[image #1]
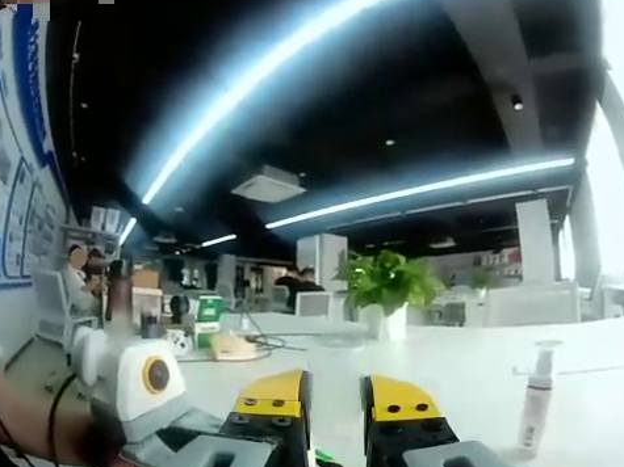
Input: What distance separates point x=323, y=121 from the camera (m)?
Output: 2.84 metres
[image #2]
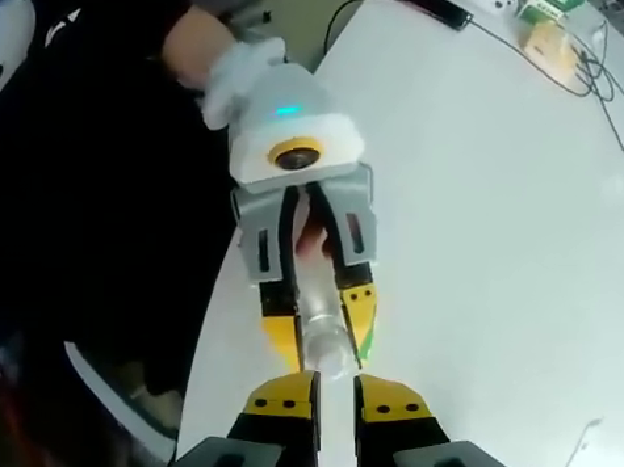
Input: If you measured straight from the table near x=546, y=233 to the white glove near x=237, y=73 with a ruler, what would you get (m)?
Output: 0.34 metres
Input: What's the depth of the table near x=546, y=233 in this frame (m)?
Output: 0.24 metres
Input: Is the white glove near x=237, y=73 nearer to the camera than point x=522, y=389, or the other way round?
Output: the white glove near x=237, y=73
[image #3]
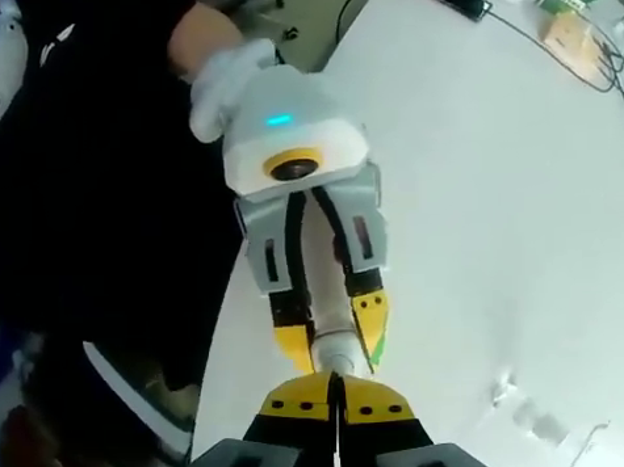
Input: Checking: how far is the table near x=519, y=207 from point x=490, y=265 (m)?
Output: 0.07 metres
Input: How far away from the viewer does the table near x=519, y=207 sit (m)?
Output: 0.23 metres
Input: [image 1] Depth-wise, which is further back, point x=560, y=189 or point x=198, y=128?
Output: point x=560, y=189
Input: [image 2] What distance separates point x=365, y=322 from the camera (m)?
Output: 0.16 metres
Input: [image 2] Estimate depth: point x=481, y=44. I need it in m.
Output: 0.29 metres
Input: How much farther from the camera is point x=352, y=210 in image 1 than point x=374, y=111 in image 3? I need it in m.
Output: 4.68 metres
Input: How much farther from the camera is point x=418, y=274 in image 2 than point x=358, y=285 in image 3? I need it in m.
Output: 0.08 metres
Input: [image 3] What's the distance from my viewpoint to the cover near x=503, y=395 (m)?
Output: 0.20 metres
